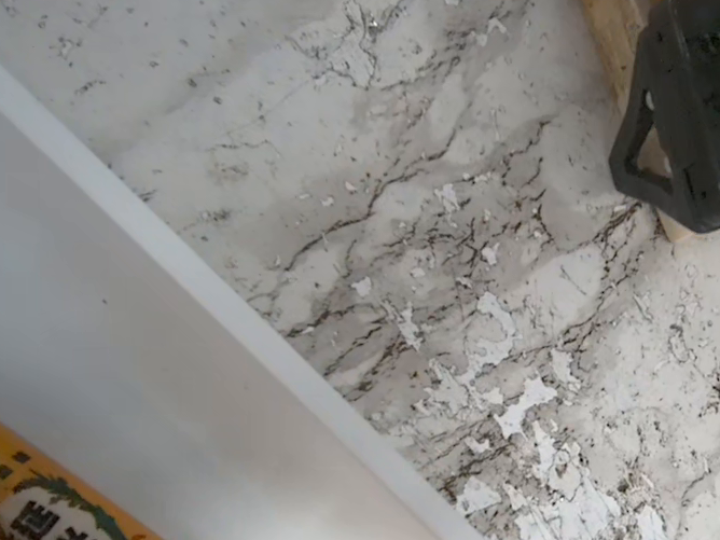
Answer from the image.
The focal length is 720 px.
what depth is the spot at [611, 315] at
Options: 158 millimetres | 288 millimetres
288 millimetres
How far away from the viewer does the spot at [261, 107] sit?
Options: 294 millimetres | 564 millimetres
294 millimetres
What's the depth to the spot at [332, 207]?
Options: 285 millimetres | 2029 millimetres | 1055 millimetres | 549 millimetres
285 millimetres
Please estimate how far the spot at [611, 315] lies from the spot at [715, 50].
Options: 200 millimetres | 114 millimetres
114 millimetres
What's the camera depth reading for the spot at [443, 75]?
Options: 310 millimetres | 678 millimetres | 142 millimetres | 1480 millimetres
310 millimetres
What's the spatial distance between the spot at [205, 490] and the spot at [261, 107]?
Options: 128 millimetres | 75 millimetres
128 millimetres
